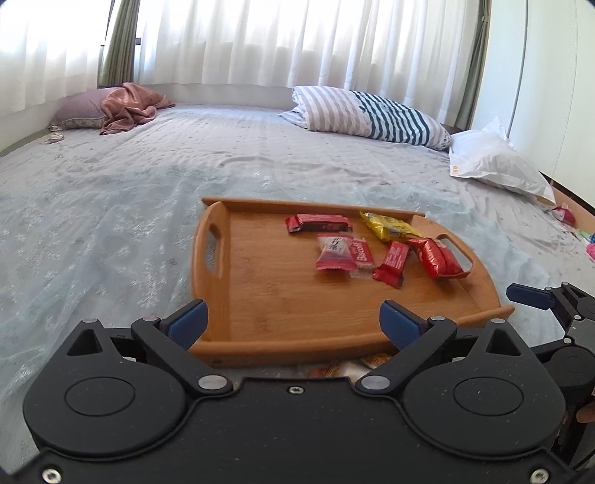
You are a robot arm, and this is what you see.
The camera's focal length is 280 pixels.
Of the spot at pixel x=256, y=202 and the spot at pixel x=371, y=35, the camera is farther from the spot at pixel x=371, y=35.
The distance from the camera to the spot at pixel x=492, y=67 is 120.8 cm.
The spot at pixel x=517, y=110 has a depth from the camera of 107.5 cm.
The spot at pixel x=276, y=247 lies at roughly 33.3 cm from the camera.
